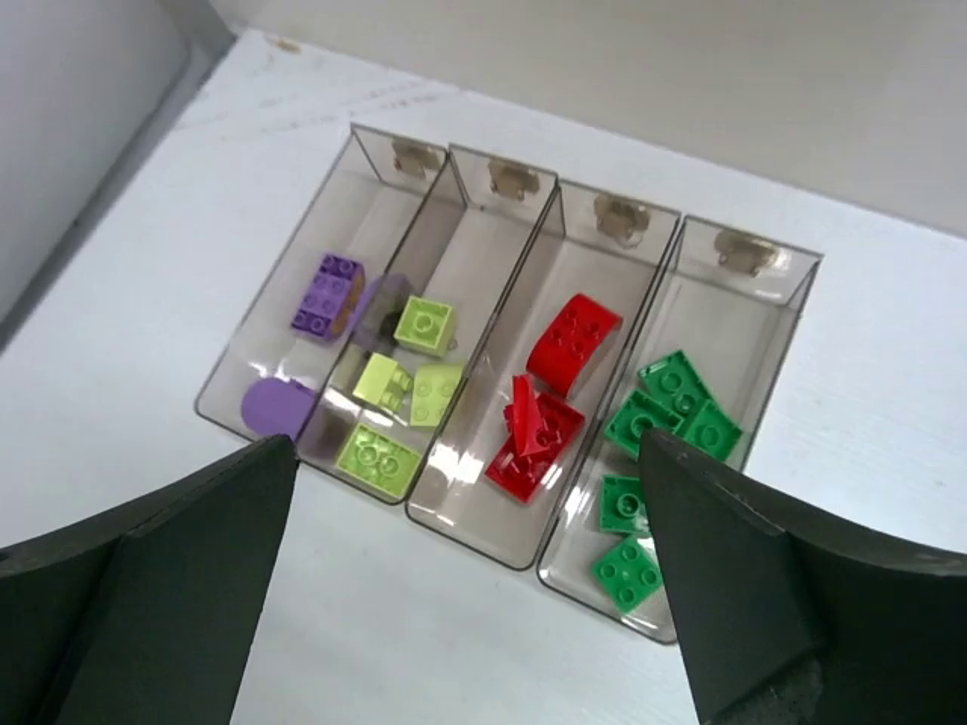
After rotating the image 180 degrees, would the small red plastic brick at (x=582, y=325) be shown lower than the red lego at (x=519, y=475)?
Yes
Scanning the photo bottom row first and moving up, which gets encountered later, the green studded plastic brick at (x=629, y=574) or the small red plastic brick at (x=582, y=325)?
The small red plastic brick
